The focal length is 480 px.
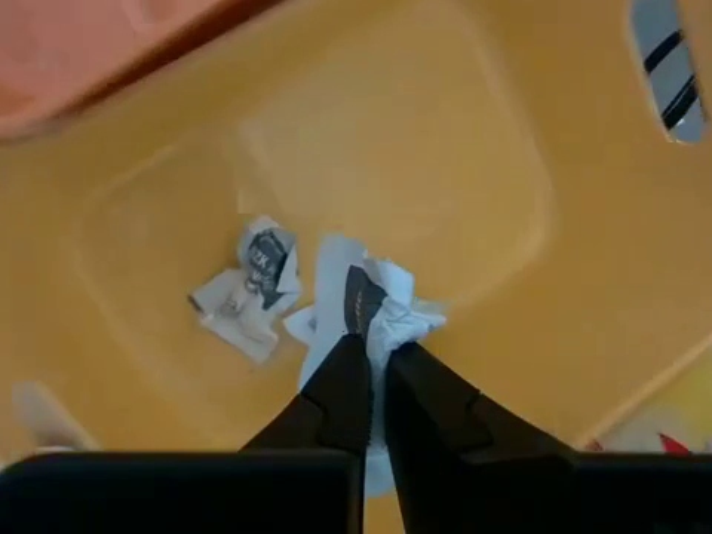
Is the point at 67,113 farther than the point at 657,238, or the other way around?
the point at 657,238

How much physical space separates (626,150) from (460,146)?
0.184 ft

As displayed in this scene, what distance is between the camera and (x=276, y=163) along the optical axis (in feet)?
0.553

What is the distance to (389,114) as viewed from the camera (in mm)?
179

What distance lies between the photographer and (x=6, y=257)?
0.403 ft

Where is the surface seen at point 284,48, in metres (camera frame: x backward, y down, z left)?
(-0.158, -0.073, 0.024)

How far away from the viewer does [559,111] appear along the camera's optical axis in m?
0.181

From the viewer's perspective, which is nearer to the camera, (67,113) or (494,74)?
(67,113)

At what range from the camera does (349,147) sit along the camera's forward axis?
0.578 ft

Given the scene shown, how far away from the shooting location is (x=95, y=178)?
0.488ft

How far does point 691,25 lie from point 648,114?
1.13 inches

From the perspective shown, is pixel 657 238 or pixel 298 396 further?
pixel 657 238

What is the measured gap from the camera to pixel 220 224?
0.165m

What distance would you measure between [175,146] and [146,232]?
31 mm

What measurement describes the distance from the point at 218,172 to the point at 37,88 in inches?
2.34

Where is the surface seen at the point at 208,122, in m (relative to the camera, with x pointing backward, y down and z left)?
(-0.158, -0.049, 0.050)

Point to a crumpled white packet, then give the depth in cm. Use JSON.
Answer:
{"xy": [398, 315], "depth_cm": 10.3}

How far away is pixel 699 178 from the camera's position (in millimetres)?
154
